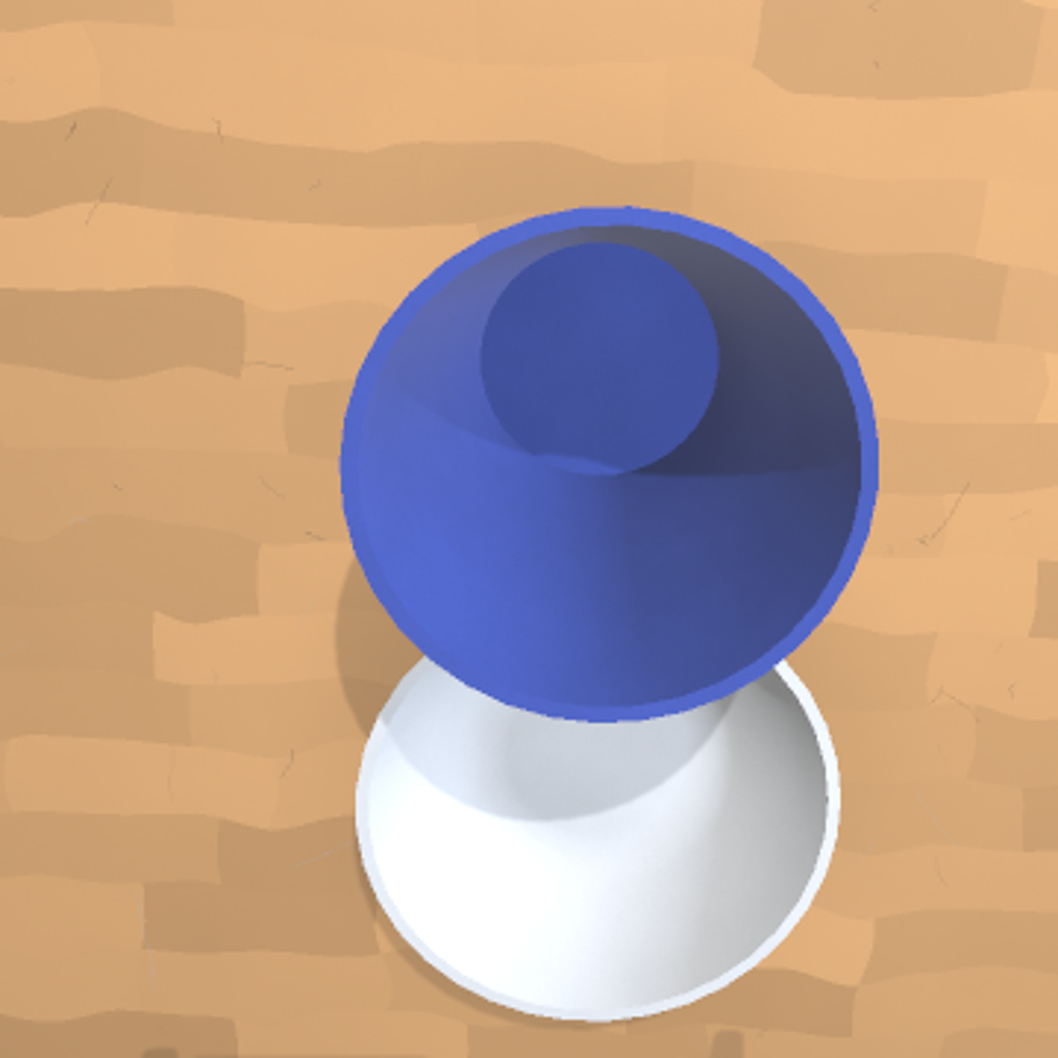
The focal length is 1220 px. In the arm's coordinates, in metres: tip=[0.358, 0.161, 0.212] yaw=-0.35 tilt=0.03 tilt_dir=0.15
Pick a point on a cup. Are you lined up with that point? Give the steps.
Cup: pixel (609, 465)
Where the gripper would land: (590, 397)
Gap right in the picture ~ 0.004 m
Gap up in the picture ~ -0.018 m
Picture right, in the arm's axes = (cos(yaw), sin(yaw)) = (cos(-0.35), sin(-0.35)) = (0.939, -0.343)
Picture up, in the arm's axes = (-sin(yaw), cos(yaw)) = (0.343, 0.939)
Move = gap right * picture right + gap up * picture up = 0.004 * (0.939, -0.343) + (-0.018) * (0.343, 0.939) = (-0.002, -0.018) m
New position = tip + move = (0.358, 0.161) + (-0.002, -0.018) = (0.356, 0.143) m
Length of the move = sqrt((-0.002)**2 + (-0.018)**2) = 0.018 m
Lined up (within 0.02 m)? 0.018 < 0.02, so yes
